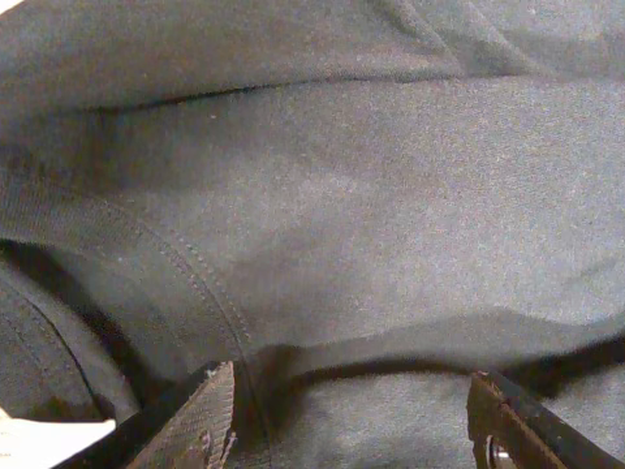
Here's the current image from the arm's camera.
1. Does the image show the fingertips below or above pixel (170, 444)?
above
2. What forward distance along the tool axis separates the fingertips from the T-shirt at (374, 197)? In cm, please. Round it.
8
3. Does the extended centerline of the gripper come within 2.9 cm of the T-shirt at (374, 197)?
yes
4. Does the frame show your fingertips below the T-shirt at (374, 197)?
yes
